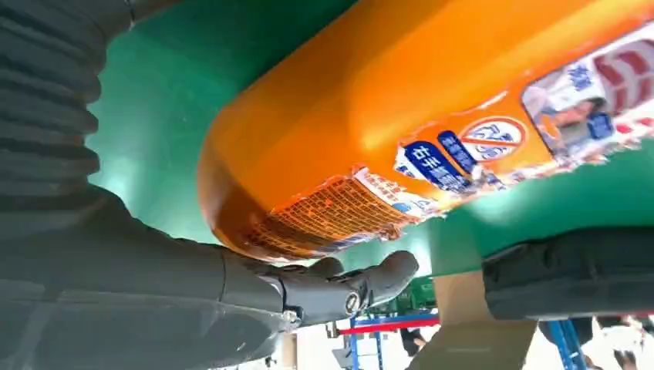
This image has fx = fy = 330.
The spot at pixel column 180, row 60 vs the spot at pixel column 538, row 260: is the first one farther from the camera?
Answer:
Nope
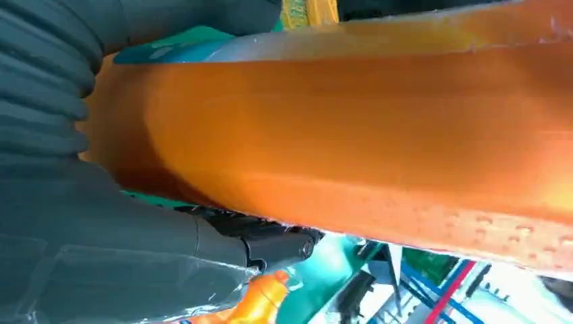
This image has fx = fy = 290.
The spot at pixel column 343, row 241 vs the spot at pixel column 374, row 252: is the first one farther from the camera?
Answer:
Nope
